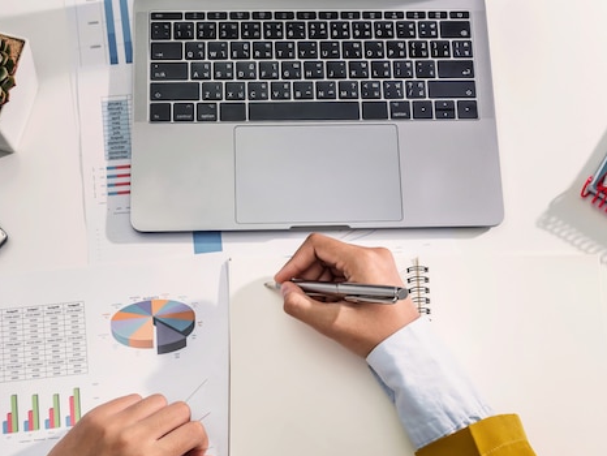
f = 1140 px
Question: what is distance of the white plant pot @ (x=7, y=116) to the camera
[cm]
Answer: 93.8 cm

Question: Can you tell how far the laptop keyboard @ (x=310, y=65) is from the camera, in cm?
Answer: 96.2 cm

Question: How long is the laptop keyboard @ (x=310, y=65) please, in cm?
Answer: 27.3 cm

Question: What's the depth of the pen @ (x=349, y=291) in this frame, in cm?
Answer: 89.6 cm

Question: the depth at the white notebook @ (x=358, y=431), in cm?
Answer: 91.3 cm

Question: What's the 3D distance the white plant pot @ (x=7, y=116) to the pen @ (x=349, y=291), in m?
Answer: 0.317 m

